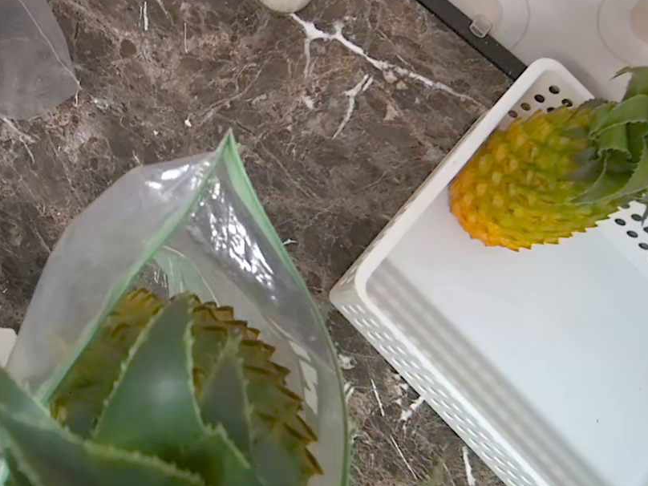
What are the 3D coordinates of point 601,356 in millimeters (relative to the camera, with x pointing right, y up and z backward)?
(234, -97, -594)

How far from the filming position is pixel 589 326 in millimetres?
594

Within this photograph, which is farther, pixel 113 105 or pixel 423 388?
pixel 423 388

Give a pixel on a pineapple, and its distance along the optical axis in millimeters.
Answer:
(531, 184), 476 millimeters

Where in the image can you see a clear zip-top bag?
[182, 226]

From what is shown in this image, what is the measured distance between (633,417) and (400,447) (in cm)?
21.7

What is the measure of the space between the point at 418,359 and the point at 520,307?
150 mm

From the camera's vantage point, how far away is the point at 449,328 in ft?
1.783

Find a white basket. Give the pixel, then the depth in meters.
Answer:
[589, 376], 0.587 meters

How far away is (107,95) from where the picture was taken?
0.458 m

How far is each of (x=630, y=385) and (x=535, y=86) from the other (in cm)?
27.2

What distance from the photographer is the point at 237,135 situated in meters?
0.500

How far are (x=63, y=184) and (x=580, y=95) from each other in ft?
1.428

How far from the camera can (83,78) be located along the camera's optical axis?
0.452 m

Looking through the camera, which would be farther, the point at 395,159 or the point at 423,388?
the point at 395,159

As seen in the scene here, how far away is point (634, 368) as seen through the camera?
60.5 centimetres

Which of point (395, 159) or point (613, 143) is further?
point (395, 159)

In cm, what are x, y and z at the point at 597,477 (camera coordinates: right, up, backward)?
(22.4, -19.4, -57.2)

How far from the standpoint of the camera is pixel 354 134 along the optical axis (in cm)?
54.5

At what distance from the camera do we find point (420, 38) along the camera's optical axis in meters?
0.589
